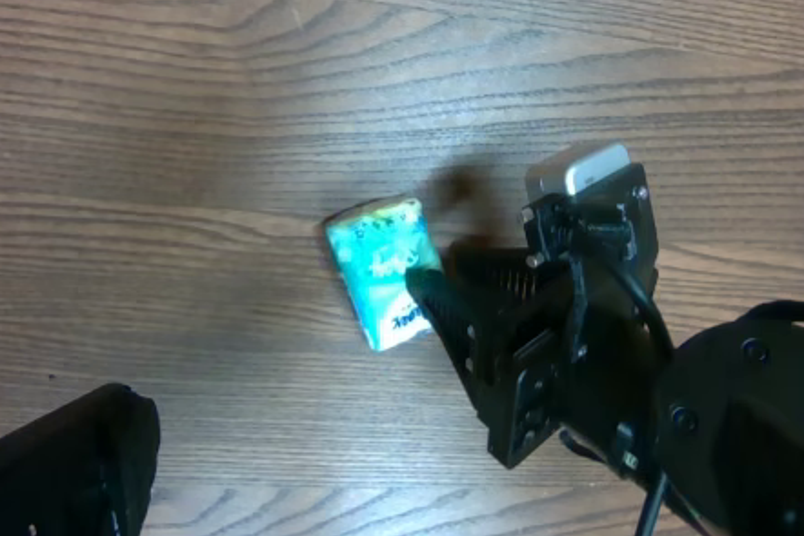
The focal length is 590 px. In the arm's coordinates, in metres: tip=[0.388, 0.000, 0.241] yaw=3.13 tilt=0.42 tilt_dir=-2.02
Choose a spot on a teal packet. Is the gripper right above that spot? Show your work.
Teal packet: pixel (377, 235)
Going straight down, the gripper lands at: (350, 247)
Gap right in the image ≈ 0.014 m
Gap up in the image ≈ 0.006 m
Image right, in the arm's axes = (cos(yaw), sin(yaw)) = (cos(3.13), sin(3.13)) = (-1.000, 0.012)
Image up, in the arm's axes = (-sin(yaw), cos(yaw)) = (-0.012, -1.000)
Move = gap right × image right + gap up × image up = 0.014 × (-1.000, 0.012) + 0.006 × (-0.012, -1.000) = (-0.014, -0.006) m
New position = tip + move = (0.388, 0.000) + (-0.014, -0.006) = (0.374, -0.006) m
Length of the move = √((-0.014)² + (-0.006)²) = 0.015 m
Lined up (within 0.02 m)? 0.015 < 0.02, so yes
